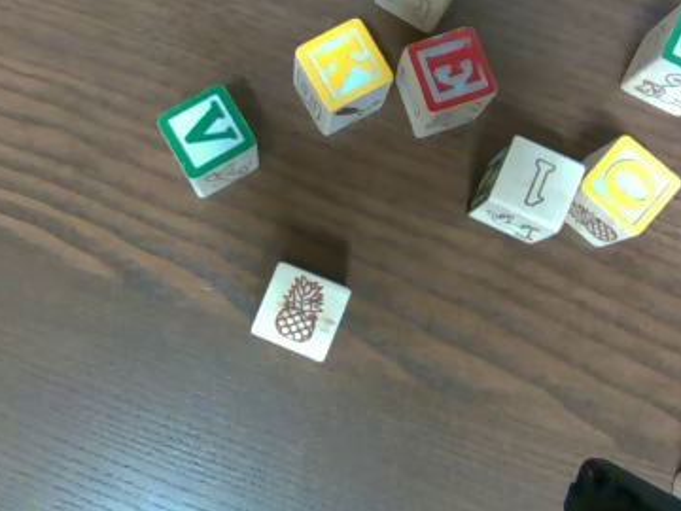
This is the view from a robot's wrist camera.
Rotate this image 180 degrees: would the yellow cube seen at x=628, y=190 then appear higher than the block seen at x=343, y=70?
Answer:
yes
If the yellow cube seen at x=628, y=190 were slid left in the camera's view with the gripper held still, would the two get closer?
Answer:
yes
Scrolling through this picture from its lower end, which of the yellow cube seen at x=628, y=190 or the block seen at x=343, y=70 do you come across first?
Answer:
the yellow cube
If a curtain were drawn across the photo starting from the left edge, would the yellow cube seen at x=628, y=190 be hidden before the centre is?
Answer:
no
